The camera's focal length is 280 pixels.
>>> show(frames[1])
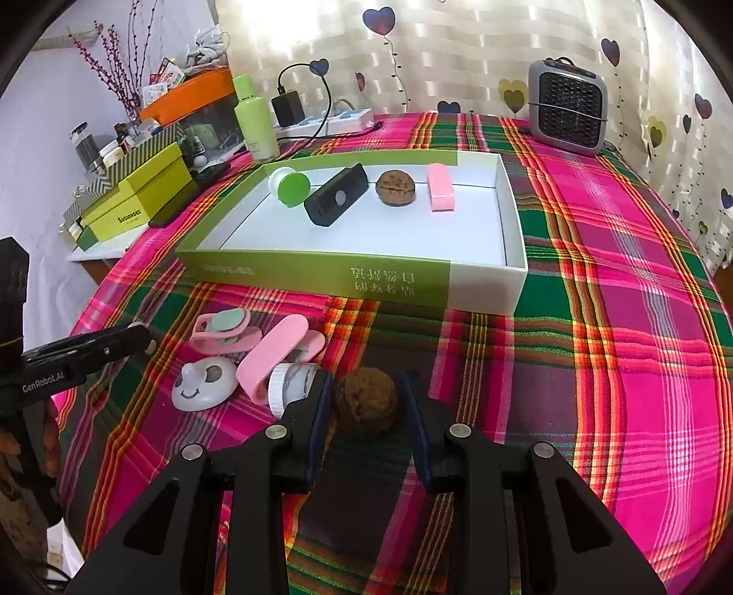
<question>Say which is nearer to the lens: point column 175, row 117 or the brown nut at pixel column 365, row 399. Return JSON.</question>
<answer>{"answer": "brown nut at pixel column 365, row 399"}</answer>
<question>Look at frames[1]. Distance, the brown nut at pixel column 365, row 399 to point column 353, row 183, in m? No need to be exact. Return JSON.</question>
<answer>{"answer_m": 0.19}</answer>
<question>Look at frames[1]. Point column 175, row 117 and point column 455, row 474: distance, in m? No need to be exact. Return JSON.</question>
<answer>{"answer_m": 0.74}</answer>
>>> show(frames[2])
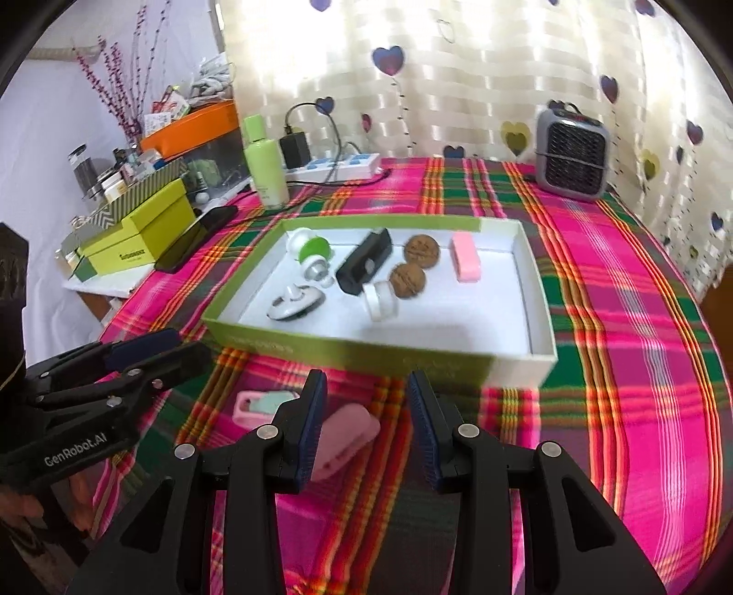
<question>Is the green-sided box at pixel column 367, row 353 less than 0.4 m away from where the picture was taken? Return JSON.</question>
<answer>{"answer": true}</answer>
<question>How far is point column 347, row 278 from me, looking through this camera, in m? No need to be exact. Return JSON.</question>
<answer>{"answer_m": 0.22}</answer>
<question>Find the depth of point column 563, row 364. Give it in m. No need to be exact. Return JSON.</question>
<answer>{"answer_m": 0.15}</answer>
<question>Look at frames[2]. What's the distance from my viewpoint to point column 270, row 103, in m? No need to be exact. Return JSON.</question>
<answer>{"answer_m": 0.50}</answer>
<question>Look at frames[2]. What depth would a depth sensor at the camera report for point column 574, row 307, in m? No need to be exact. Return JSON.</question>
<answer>{"answer_m": 0.18}</answer>
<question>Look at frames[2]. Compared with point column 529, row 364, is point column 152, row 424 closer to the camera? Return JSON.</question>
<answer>{"answer": false}</answer>
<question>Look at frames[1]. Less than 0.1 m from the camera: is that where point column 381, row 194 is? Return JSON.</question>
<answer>{"answer": false}</answer>
